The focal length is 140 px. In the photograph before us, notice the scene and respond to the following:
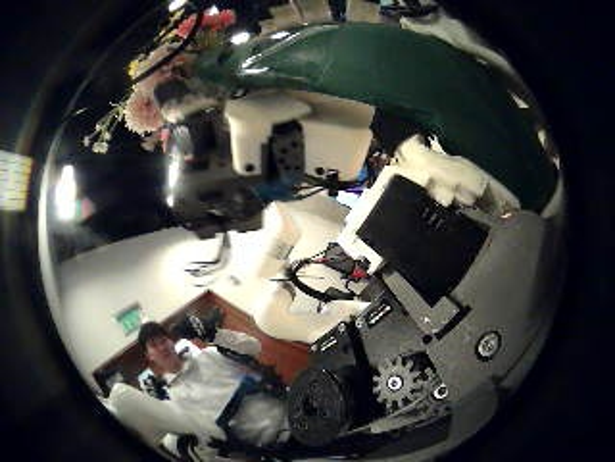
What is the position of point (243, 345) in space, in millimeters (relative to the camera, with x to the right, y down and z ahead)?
(-221, 442, 421)

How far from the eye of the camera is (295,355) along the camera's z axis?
1258 millimetres

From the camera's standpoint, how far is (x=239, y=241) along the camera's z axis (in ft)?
6.993

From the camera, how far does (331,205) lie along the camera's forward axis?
2836 millimetres

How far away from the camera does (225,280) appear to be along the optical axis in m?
1.591

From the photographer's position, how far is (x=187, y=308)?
1037 millimetres

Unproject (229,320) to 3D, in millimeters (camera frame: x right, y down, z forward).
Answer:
(-779, 998, 1284)

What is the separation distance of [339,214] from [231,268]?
2.172 meters

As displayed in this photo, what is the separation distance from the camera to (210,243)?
6.443ft

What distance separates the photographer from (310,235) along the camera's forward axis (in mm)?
2646

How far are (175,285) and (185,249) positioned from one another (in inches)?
27.26

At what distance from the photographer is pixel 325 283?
6.594ft

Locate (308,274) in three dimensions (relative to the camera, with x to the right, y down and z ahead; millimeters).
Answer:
(92, 691, 2081)

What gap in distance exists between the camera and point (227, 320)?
4.177 feet

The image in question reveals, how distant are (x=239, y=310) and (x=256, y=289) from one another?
330mm
